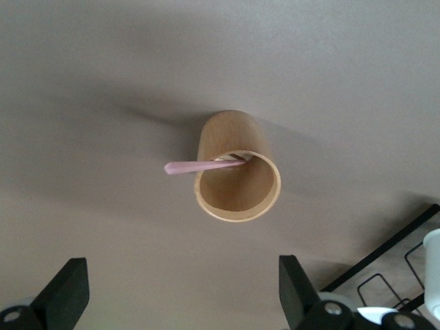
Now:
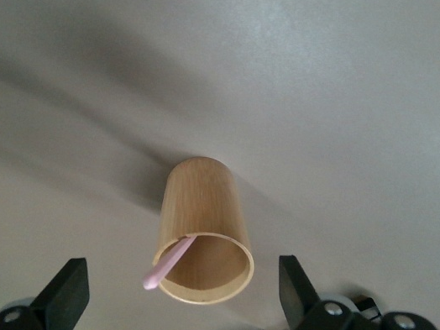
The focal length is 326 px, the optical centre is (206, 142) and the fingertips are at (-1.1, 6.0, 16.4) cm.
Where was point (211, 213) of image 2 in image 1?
[231, 140]
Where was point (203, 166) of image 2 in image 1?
[224, 115]
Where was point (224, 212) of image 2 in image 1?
[243, 137]
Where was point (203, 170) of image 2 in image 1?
[225, 117]
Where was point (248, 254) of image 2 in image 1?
[271, 163]
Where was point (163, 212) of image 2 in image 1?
[197, 157]
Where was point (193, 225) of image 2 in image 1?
[216, 151]
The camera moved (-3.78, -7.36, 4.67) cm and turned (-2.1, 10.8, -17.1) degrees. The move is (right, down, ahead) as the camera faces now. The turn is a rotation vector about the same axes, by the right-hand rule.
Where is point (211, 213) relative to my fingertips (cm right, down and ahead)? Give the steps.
Match in image 1: (231, 140)
Lens distortion: small
Without the rotation = (231, 140) rotated by (2.1, -10.8, 17.1) degrees = (172, 126)
Disparity in y = 126 - 213 = -87 px
Pixels from centre = 126 - 142 = -16 px
Depth = (focal length × move down - pixels from centre × move ahead) / disparity = (326 × (-7.36) - (-16) × 4.67) / (-87) = (-2399.36 - (-74.72)) / (-87) = -2324.64 / (-87) = 26.7 cm
Right of the camera = (x - centre x) × depth / focal length = (211 - 206) × 26.7 / 326 = 0.4 cm
Down from the camera = (y - centre y) × depth / focal length = (213 - 142) × 26.7 / 326 = 5.8 cm
From the fingertips = (right, down, depth) - fingertips = (0.4, 5.8, 26.7) - (-1.1, 6.0, 16.4) = (1.5, -0.2, 10.3) cm
Is that point where the fingertips would close? no
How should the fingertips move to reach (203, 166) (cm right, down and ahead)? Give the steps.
Match in image 1: (224, 115)
Lens distortion: small
Without the rotation = (224, 115) rotated by (2.1, -10.8, 17.1) degrees = (172, 100)
Disparity in y = 100 - 166 = -66 px
Pixels from centre = 100 - 142 = -42 px
Depth = (focal length × move down - pixels from centre × move ahead) / disparity = (326 × (-7.36) - (-42) × 4.67) / (-66) = (-2399.36 - (-196.14)) / (-66) = -2203.22 / (-66) = 33.4 cm
Right of the camera = (x - centre x) × depth / focal length = (203 - 206) × 33.4 / 326 = -0.3 cm
Down from the camera = (y - centre y) × depth / focal length = (166 - 142) × 33.4 / 326 = 2.5 cm
From the fingertips = (right, down, depth) - fingertips = (-0.3, 2.5, 33.4) - (-1.1, 6.0, 16.4) = (0.8, -3.5, 17.0) cm
Is that point where the fingertips would close? no
